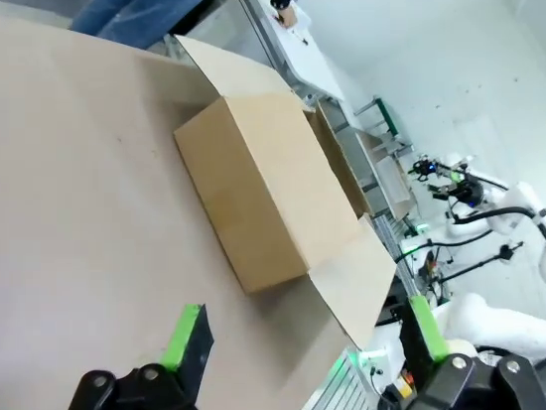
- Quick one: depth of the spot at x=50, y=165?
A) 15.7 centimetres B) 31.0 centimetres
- B)
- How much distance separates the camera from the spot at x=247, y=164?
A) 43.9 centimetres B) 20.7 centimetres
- A)
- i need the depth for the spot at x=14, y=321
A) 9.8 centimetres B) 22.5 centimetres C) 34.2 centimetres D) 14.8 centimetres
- B)
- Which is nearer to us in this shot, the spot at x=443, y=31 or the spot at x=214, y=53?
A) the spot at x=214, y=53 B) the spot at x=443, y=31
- A)
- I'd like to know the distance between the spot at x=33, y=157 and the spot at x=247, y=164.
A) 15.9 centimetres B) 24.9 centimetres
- B)
